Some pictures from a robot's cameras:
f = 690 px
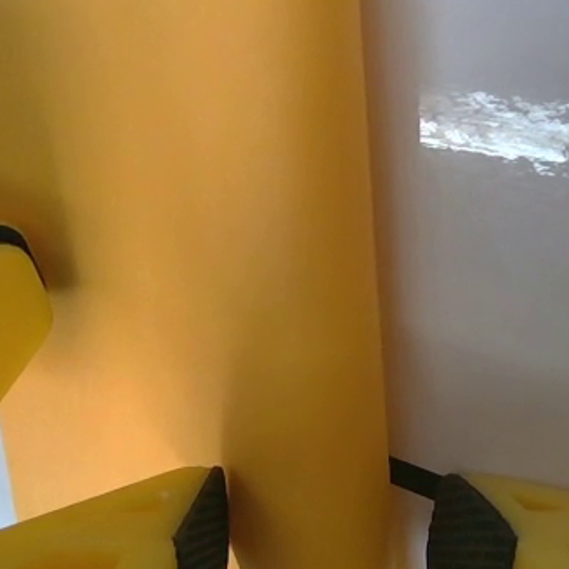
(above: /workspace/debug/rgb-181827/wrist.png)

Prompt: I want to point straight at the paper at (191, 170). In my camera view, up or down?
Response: up

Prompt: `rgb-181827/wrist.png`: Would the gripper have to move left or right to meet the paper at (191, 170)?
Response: left

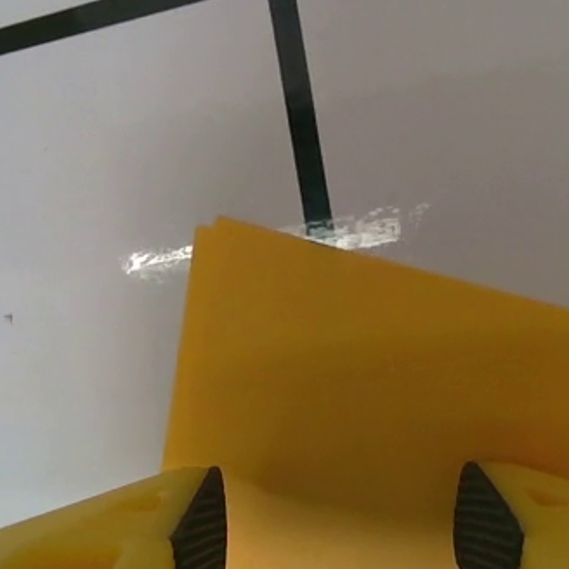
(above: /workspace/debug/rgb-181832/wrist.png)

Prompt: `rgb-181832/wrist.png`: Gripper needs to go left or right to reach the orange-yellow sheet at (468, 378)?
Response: right

